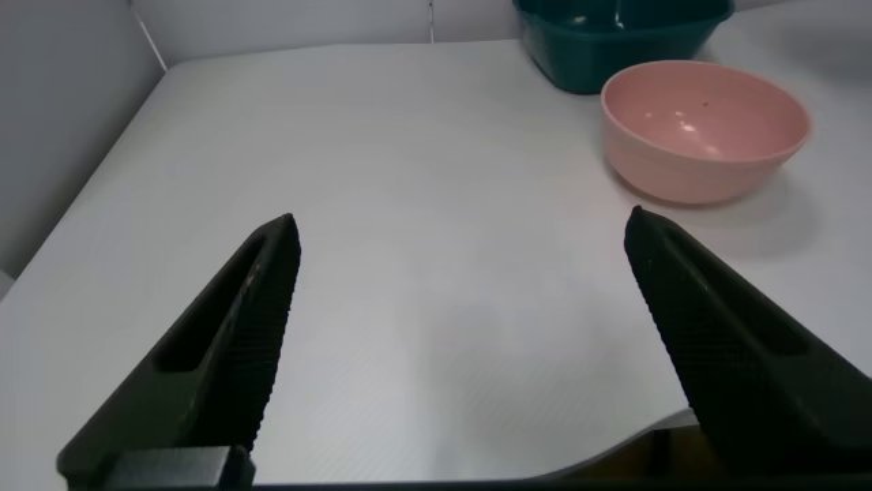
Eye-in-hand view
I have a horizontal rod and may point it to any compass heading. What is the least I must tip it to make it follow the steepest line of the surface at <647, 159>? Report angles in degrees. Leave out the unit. 76
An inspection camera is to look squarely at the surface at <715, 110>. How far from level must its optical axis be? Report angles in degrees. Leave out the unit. 15
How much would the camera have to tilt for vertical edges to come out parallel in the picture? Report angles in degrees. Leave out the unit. 47
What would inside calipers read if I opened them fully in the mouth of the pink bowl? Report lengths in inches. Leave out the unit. 5.2
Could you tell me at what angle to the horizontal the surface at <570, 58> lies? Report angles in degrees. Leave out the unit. 67
